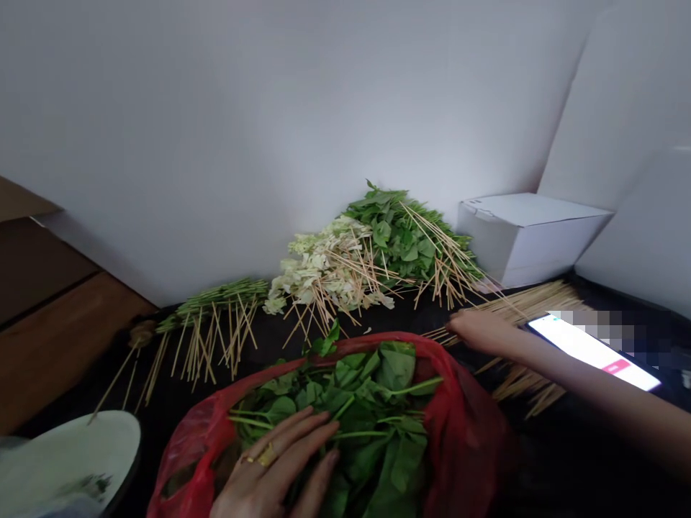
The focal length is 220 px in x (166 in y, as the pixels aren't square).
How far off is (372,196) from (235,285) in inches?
17.52

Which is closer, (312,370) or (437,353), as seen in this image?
(437,353)

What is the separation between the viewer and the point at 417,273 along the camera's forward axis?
1.787 feet

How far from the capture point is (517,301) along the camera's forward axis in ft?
1.49

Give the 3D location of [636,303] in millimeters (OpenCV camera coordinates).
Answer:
(516, 103, 333)

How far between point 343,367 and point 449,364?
147 mm

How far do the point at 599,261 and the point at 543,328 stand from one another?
0.780 ft

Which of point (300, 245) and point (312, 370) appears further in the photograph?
point (300, 245)

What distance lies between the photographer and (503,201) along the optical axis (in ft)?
1.73

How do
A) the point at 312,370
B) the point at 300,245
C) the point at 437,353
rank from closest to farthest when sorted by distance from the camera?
the point at 437,353, the point at 312,370, the point at 300,245

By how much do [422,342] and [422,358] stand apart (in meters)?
0.04

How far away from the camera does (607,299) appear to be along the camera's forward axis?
370mm

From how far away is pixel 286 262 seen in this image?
0.60 m

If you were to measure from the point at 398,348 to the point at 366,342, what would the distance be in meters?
0.06

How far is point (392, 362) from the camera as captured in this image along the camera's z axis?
1.024 feet

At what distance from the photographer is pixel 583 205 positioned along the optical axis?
410mm

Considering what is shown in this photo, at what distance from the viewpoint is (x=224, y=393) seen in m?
0.29

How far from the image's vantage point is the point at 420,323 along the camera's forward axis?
0.46 metres

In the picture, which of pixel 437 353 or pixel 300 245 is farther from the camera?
pixel 300 245

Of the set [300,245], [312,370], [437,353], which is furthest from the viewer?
[300,245]

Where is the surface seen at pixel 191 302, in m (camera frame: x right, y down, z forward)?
(-0.367, 0.140, 0.593)

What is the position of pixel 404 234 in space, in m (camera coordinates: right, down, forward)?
(0.139, -0.075, 0.509)

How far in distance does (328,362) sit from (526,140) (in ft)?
2.74
